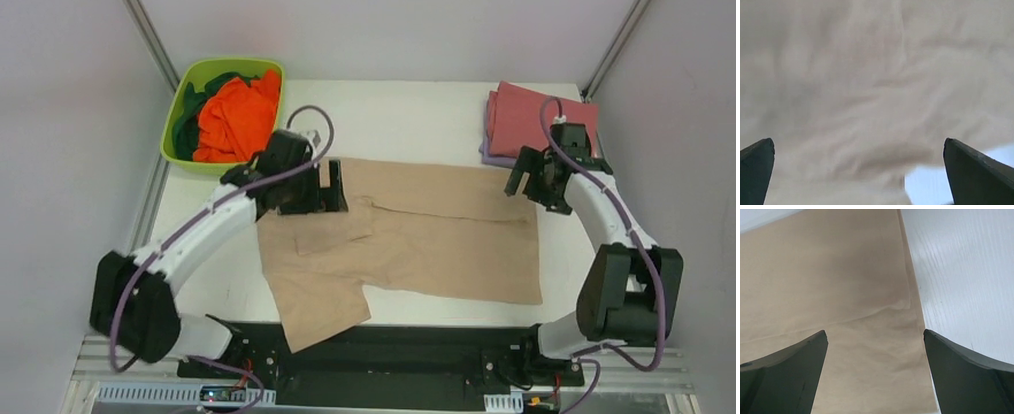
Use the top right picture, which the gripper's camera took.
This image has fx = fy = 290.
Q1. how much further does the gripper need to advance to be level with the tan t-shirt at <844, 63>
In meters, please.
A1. 0.116 meters

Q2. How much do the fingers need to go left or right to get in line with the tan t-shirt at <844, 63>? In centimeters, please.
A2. 1.4 centimeters left

